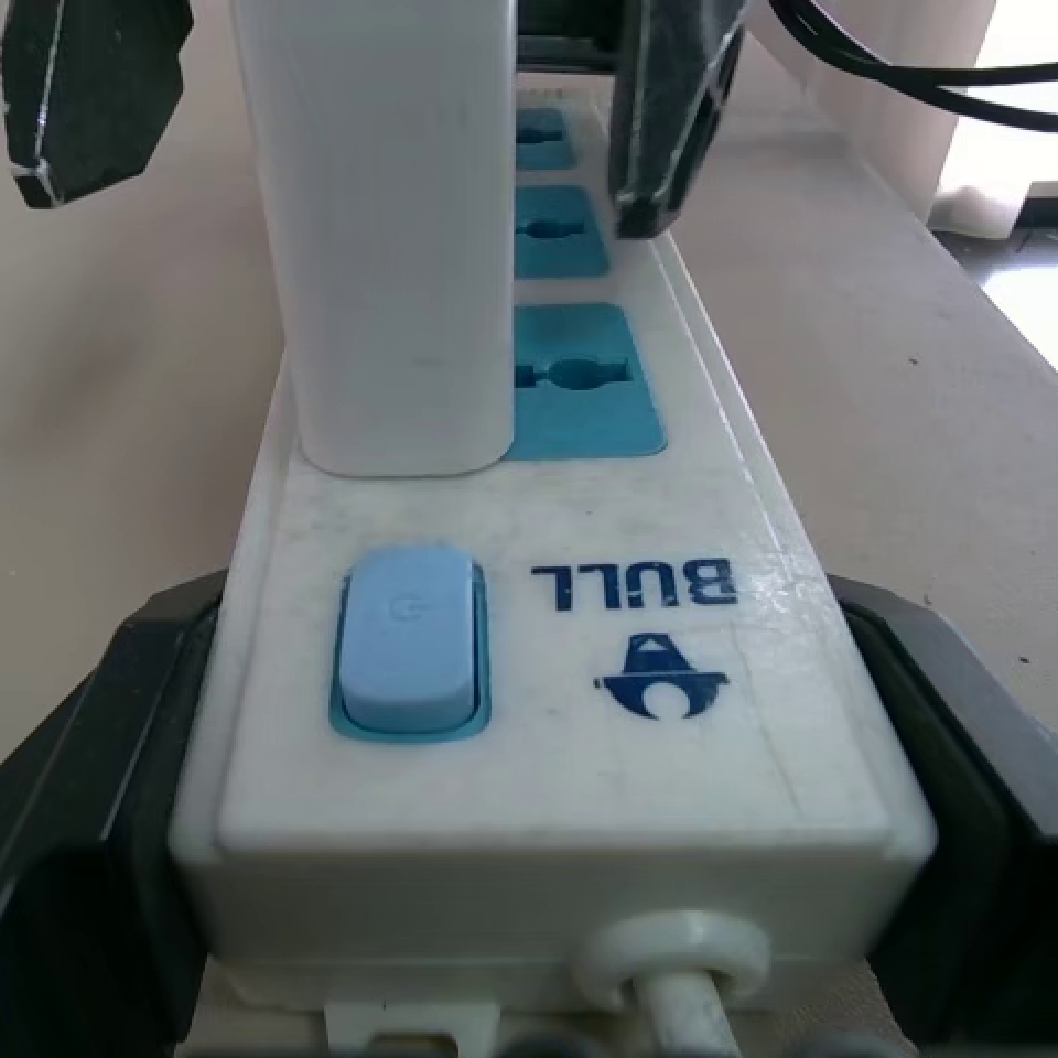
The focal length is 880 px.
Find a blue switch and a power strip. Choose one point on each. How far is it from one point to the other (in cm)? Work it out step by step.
Blue switch: pixel (408, 684), depth ≈ 6.6 cm
Power strip: pixel (653, 827), depth ≈ 6.1 cm
Difference in the image plane ≈ 1.9 cm
Depth difference = 6.6 - 6.1 = 0.5 cm
Total distance = √(difference in the image plane² + depth difference²) = √(1.9² + 0.5²) = 2.0 cm
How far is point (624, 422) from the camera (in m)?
0.094
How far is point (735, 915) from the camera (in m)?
0.065
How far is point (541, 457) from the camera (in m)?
0.090
